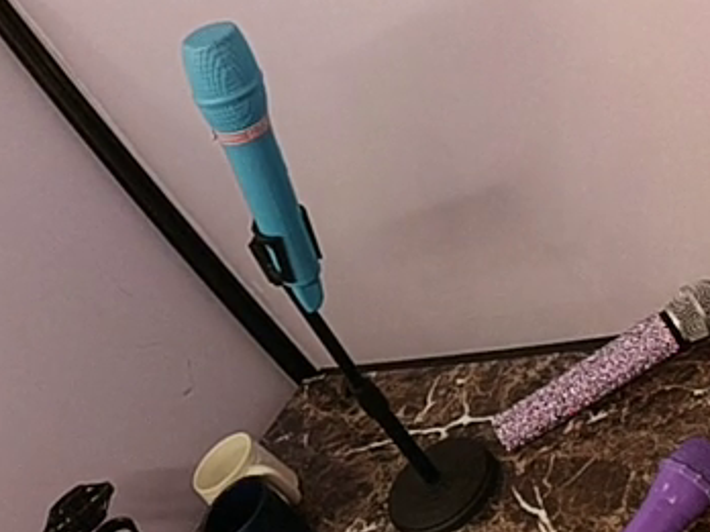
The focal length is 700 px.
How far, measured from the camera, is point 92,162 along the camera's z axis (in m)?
0.921

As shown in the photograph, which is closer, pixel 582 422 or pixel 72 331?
pixel 582 422

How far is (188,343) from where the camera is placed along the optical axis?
0.970m

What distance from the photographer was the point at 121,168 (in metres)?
0.928

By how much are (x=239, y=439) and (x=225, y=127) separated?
477mm

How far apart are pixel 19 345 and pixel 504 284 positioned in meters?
0.593

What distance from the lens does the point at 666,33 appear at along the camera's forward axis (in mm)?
452

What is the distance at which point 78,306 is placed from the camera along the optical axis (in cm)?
87.3

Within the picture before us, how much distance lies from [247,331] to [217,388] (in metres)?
0.101

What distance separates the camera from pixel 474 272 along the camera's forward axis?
2.401 ft

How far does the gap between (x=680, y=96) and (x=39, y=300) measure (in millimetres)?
764

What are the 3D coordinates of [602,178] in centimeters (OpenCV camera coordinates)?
(21.0, -7.5, 56.7)

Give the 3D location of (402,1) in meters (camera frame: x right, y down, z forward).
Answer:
(0.039, -0.220, 0.553)

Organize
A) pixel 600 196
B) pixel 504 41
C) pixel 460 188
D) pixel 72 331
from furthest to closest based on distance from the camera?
pixel 72 331
pixel 460 188
pixel 600 196
pixel 504 41

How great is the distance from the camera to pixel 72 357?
2.803 ft

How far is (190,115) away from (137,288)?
268mm

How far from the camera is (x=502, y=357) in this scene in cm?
77.8

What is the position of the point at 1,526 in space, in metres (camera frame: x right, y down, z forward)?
(-0.436, 0.319, 0.745)

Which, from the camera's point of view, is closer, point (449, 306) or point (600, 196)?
point (600, 196)

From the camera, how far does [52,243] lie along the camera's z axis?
0.866m

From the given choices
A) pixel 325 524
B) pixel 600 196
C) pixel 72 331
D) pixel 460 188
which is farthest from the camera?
pixel 72 331

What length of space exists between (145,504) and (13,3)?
27.92 inches

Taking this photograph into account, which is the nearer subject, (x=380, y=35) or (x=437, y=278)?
(x=380, y=35)
